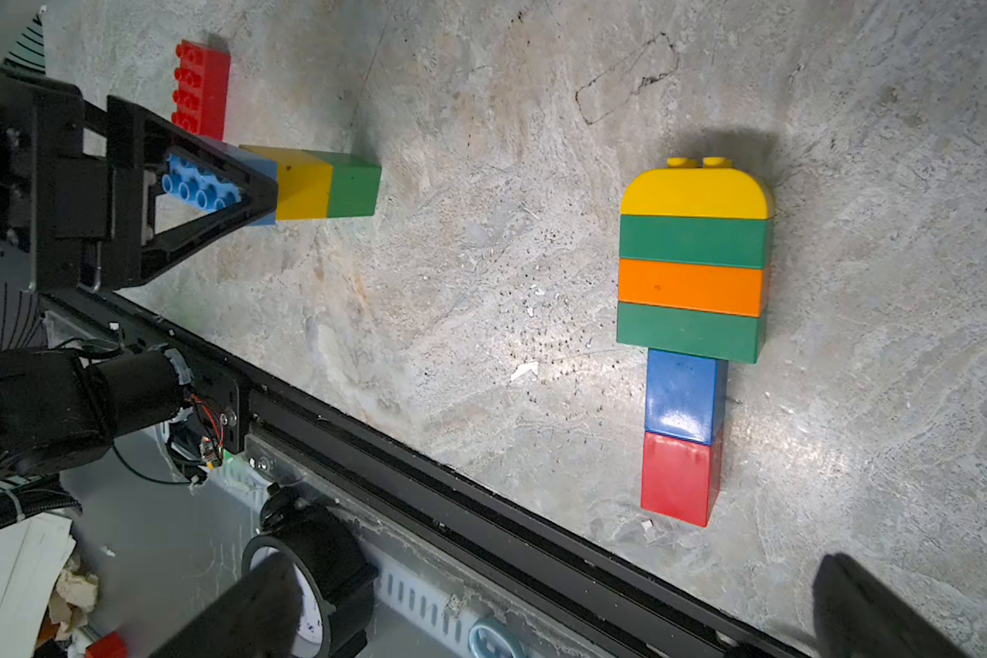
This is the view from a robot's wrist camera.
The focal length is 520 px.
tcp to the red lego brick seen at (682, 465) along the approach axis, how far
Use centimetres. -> Something like 12.2cm.
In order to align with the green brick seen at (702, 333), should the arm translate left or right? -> That's right.
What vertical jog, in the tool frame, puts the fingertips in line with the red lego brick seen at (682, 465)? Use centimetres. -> The gripper's vertical error to the red lego brick seen at (682, 465), expressed in its own frame, is 8.8cm down.
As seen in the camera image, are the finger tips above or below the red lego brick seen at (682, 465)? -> In the camera image, the finger tips are below the red lego brick seen at (682, 465).
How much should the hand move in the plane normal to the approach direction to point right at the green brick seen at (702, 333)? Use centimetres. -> The alignment correction needed for the green brick seen at (702, 333) in the gripper's own frame is 6.6cm right and 3.0cm down.
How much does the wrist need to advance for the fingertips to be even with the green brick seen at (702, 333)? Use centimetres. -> 13.6cm or so.
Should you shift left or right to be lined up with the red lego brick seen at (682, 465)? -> For the red lego brick seen at (682, 465), it's right.
